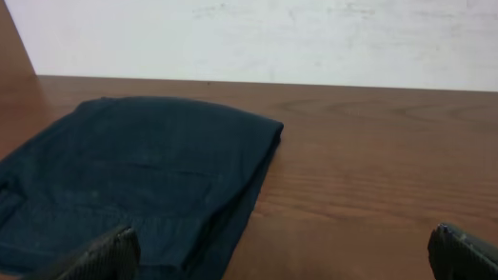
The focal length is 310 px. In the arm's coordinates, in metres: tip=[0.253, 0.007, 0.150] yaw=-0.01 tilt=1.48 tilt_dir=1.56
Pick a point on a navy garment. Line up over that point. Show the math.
Navy garment: at (149, 163)
Where the gripper would land: below the image
Error right in the image ~ -0.138 m
Error up in the image ~ 0.191 m
Image right, in the arm's axes = (cos(yaw), sin(yaw)) = (cos(-0.01), sin(-0.01)) = (1.000, -0.010)
Image up, in the arm's axes = (-sin(yaw), cos(yaw)) = (0.010, 1.000)
Move = error right * image right + error up * image up = -0.138 * (1.000, -0.010) + 0.191 * (0.010, 1.000) = (-0.136, 0.192) m
New position = tip + move = (0.253, 0.007) + (-0.136, 0.192) = (0.117, 0.199) m
Length of the move = sqrt((-0.136)**2 + 0.192**2) = 0.235 m
Lined up before moving (within 0.02 m)? 0.235 >= 0.02, so no
